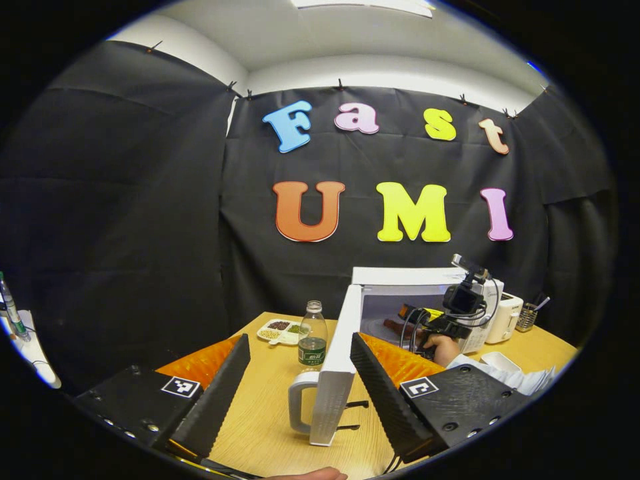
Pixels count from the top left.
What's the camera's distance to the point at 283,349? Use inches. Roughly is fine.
20 inches

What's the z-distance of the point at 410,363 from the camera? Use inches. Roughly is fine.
4 inches

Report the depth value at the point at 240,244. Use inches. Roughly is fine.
35 inches

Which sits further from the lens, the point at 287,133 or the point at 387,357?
the point at 287,133

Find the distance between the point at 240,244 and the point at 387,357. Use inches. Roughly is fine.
35 inches

